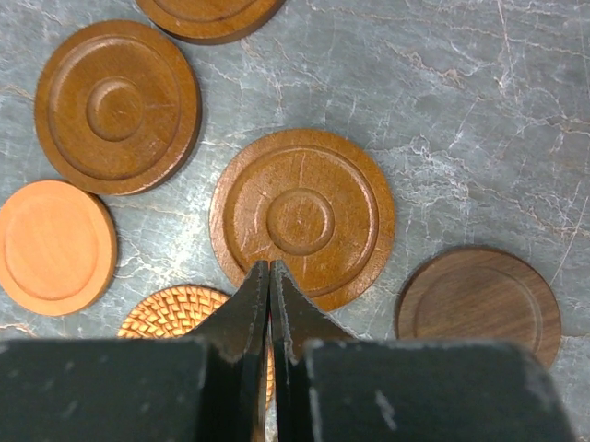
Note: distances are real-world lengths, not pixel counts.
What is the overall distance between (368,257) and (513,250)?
0.084 meters

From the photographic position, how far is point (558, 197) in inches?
9.18

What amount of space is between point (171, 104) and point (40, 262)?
0.450ft

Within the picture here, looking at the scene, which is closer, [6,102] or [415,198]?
[415,198]

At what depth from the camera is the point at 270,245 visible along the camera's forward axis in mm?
239

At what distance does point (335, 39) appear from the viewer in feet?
0.791

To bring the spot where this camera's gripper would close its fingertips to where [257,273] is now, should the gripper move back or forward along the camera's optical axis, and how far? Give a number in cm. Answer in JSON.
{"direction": "back", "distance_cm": 2.4}

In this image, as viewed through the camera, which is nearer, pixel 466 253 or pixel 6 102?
pixel 466 253

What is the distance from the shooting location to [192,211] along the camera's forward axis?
250 millimetres

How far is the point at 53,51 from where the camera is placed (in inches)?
10.08

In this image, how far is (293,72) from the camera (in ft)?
0.798

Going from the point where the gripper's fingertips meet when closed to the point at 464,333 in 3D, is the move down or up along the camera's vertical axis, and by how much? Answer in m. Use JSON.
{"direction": "down", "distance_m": 0.047}

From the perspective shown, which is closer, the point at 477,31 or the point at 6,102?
the point at 477,31

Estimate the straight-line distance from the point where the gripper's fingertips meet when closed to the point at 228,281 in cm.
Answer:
10.8

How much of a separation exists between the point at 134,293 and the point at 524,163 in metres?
0.251

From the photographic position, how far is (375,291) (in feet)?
0.796

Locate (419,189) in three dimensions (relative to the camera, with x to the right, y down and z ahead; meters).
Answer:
(0.073, -0.019, 0.239)

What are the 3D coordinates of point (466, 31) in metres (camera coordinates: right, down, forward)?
(0.099, -0.110, 0.235)

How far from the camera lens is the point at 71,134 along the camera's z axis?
248 millimetres

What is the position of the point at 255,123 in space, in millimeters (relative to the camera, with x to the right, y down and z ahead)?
(-25, -60, 246)

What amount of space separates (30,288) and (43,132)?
0.341ft

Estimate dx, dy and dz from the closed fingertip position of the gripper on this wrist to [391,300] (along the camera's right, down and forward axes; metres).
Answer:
(0.067, 0.030, 0.093)

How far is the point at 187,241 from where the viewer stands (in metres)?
0.251

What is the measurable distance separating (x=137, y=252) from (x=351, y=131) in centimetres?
15.6

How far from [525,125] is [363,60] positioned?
0.100 meters
